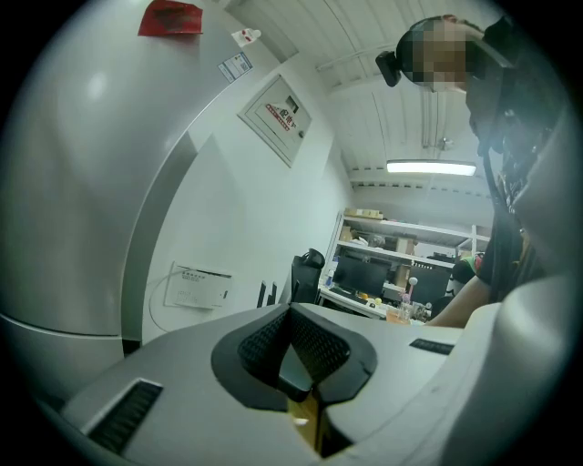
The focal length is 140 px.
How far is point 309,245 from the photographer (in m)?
1.666

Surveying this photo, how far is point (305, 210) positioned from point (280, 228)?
312 mm

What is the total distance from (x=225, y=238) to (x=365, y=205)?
280.9 centimetres

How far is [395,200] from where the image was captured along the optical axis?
2.220m

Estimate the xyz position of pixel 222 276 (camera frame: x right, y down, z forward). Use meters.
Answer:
(-0.354, 0.228, 0.662)

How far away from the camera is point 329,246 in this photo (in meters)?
2.126

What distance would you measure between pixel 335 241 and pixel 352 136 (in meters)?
1.642

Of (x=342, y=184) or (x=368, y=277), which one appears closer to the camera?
(x=368, y=277)

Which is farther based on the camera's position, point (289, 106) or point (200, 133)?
point (289, 106)

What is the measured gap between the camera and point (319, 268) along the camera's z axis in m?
1.411

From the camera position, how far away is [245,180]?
685mm

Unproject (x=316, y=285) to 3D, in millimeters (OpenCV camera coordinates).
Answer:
(281, 562, 1401)

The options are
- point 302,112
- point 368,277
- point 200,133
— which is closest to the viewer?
point 200,133

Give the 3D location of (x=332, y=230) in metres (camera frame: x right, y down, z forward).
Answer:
(0.691, -0.036, 2.164)

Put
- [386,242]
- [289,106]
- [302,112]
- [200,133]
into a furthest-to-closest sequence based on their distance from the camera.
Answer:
[386,242] > [302,112] > [289,106] > [200,133]

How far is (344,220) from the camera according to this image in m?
2.169

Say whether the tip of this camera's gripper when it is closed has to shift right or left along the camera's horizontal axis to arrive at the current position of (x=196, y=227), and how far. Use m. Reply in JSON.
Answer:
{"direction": "left", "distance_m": 0.427}

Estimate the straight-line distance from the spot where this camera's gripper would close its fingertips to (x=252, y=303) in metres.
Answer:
0.898

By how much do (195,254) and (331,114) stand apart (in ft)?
5.920

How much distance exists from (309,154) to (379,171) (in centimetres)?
185.8

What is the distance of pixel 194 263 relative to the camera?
1.825 feet

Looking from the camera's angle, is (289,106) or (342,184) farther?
(342,184)

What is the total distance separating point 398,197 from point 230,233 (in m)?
2.926

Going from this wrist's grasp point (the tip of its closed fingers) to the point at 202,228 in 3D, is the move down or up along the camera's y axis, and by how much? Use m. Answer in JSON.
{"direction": "up", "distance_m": 0.072}

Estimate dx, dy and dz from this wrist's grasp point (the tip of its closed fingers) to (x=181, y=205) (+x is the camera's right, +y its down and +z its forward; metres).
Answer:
(-0.460, -0.169, 0.371)

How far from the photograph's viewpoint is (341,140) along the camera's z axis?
6.087 feet

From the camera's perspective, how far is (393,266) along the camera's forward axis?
1.922m
